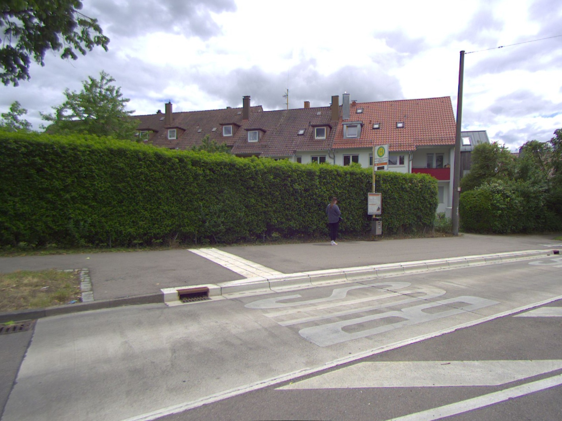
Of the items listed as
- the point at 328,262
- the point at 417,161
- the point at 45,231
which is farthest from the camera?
the point at 417,161

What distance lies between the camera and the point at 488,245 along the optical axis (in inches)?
529

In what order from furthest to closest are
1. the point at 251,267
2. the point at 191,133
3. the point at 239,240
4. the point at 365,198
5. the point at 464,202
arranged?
the point at 191,133
the point at 464,202
the point at 365,198
the point at 239,240
the point at 251,267

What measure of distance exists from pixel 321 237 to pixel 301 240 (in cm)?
137

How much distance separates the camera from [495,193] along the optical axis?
20.1 meters

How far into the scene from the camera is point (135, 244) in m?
10.5

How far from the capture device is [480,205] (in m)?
20.2

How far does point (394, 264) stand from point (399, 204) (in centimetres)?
797

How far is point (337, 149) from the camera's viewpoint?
30.8m

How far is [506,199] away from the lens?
2041cm

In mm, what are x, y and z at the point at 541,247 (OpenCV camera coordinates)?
(10377, 1431, 13402)

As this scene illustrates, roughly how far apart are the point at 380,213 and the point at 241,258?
8912mm

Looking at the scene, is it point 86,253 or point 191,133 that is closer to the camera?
point 86,253

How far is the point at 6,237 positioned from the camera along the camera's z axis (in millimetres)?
8990

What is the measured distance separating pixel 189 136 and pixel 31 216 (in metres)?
29.6

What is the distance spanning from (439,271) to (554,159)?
73.0ft

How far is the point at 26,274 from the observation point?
6.24 metres

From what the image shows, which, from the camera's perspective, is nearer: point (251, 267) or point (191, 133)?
point (251, 267)

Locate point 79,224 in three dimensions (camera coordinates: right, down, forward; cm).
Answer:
(-544, 37, 955)

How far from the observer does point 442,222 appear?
18.2 metres

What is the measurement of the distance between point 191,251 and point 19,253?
13.1 feet

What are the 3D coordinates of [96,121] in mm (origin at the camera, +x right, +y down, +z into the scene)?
(-9492, -4388, 18257)

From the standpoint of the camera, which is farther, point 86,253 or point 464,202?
point 464,202
